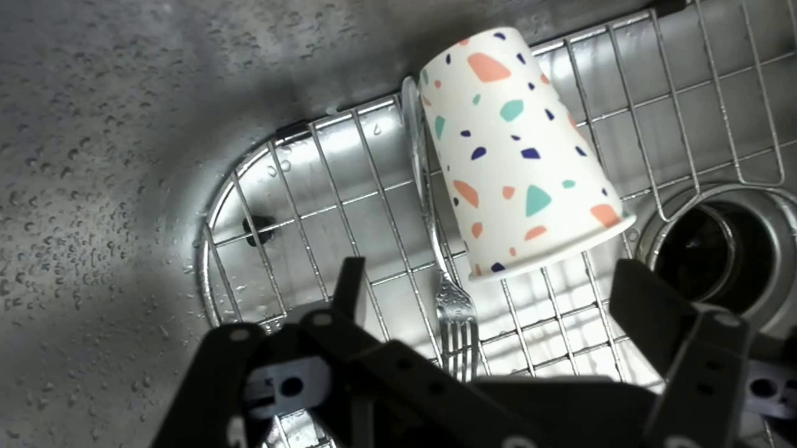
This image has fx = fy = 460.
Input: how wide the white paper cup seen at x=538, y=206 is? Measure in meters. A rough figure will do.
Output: 0.07m
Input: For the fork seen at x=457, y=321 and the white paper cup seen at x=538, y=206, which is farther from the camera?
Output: the fork
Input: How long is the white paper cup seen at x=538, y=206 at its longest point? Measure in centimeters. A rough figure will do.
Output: 11cm
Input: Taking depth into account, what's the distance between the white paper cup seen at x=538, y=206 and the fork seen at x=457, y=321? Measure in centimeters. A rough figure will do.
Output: 11cm
